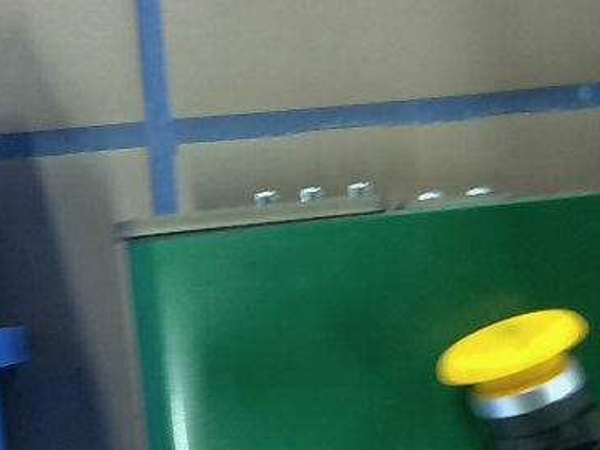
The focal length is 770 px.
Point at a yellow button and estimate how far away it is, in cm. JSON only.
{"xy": [508, 358], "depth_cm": 21.5}
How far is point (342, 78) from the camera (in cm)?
29.5
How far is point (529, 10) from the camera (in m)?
0.297
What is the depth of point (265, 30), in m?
0.296
